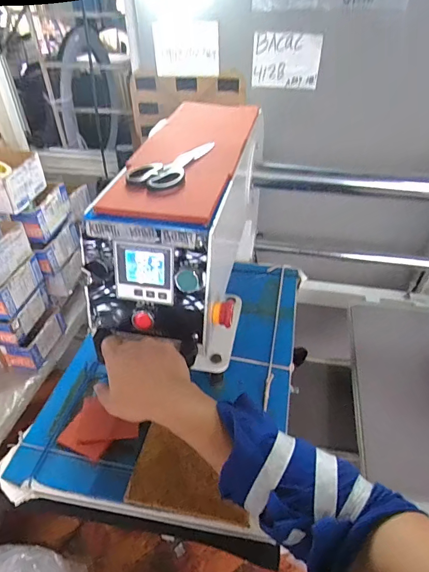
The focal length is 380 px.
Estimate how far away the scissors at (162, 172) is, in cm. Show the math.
Edges: (125, 177), (215, 145)
Physical size across the line of sight ≈ 12.6 cm
Apparent size = √((215 - 125)² + (177 - 145)²) = 96 px
Distance from the camera = focal length · physical size / apparent size = 380 · 12.6 / 96 = 49.9 cm
